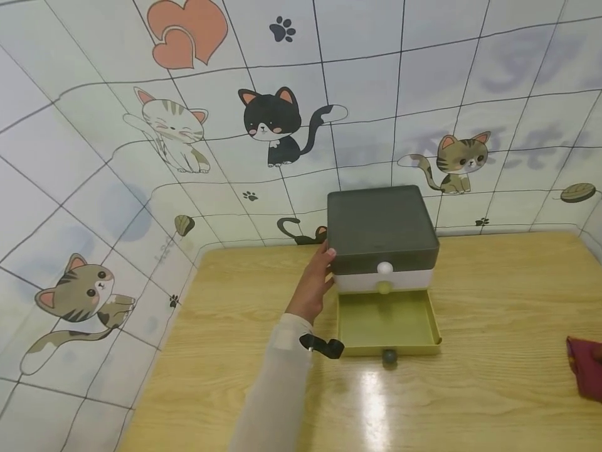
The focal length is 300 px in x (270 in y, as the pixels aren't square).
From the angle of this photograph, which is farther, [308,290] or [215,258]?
[215,258]

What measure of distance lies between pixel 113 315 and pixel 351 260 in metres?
0.44

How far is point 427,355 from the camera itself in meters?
0.55

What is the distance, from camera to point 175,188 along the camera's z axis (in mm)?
704

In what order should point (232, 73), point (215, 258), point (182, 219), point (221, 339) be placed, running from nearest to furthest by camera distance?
point (232, 73)
point (221, 339)
point (182, 219)
point (215, 258)

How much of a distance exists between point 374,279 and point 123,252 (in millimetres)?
480

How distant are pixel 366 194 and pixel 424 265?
0.690ft

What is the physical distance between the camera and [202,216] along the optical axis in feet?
2.54

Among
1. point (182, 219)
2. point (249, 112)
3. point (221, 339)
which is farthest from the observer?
point (182, 219)

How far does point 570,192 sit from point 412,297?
44.4 centimetres

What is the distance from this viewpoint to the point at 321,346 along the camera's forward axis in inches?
18.10

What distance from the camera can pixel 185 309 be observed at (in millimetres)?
759

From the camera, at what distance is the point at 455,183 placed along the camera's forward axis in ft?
2.15

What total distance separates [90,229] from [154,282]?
7.53 inches

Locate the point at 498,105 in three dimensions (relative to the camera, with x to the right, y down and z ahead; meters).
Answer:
(0.361, -0.245, 0.513)

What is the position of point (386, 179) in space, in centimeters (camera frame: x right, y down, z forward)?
(19.4, -11.7, 65.9)

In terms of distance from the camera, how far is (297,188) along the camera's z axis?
67.1 centimetres

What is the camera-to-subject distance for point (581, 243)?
67.6cm

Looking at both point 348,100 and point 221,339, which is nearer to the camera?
point 348,100

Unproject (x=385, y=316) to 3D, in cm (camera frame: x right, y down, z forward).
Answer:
(18.6, 21.9, 63.7)

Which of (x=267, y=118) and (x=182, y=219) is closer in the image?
(x=267, y=118)

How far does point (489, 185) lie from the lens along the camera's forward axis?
64.6 centimetres

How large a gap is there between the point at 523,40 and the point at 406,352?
0.61 metres
